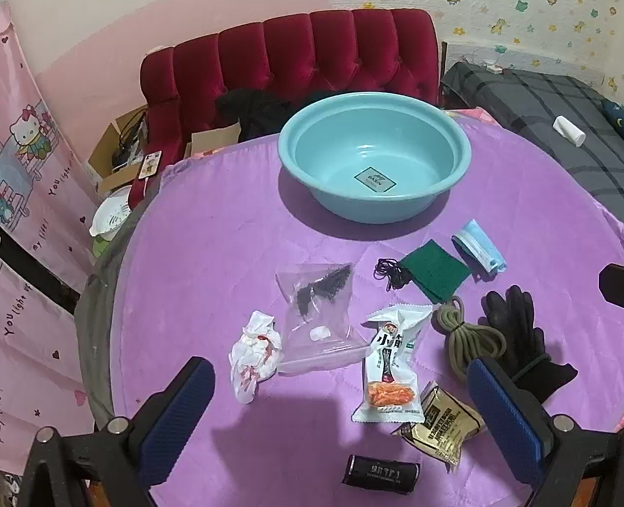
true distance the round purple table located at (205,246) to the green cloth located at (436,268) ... 32.5 centimeters
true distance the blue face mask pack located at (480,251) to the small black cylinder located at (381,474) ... 28.4 centimeters
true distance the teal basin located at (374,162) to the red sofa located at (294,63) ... 82.0 centimeters
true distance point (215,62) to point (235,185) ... 83.4 centimeters
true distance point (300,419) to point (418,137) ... 46.0 centimeters
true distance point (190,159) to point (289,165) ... 28.9 centimeters
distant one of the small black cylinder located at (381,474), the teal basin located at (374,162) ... the teal basin
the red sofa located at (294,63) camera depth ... 103.4 centimeters
